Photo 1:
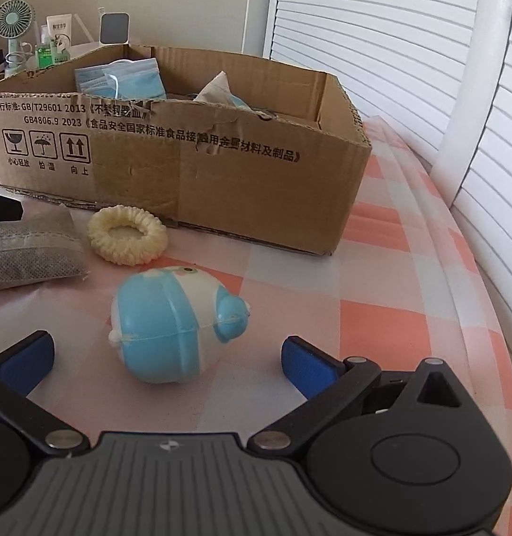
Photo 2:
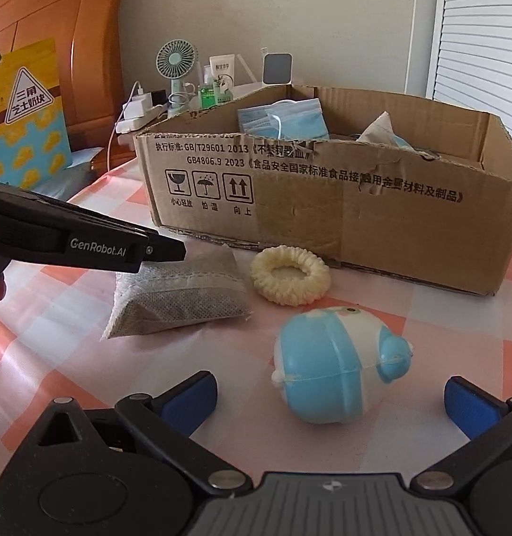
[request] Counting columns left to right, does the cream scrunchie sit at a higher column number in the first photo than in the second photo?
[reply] no
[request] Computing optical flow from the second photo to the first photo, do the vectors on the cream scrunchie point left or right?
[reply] left
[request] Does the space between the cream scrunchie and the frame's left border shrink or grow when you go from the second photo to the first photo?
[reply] shrink
